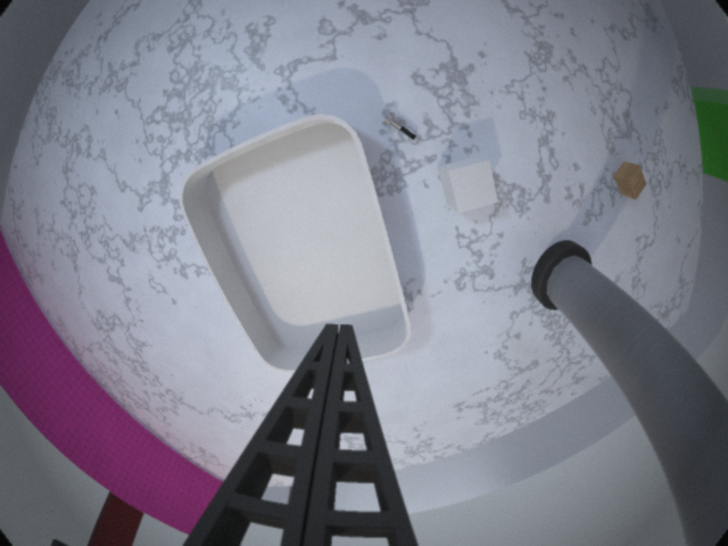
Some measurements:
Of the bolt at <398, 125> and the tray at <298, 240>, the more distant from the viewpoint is the tray.
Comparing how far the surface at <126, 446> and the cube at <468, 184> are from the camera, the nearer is the cube at <468, 184>.
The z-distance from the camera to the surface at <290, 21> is 0.176 metres.
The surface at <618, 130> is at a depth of 0.203 metres.
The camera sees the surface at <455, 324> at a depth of 0.323 metres.
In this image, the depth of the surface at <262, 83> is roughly 0.205 metres.
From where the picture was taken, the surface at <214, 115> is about 0.216 metres away.
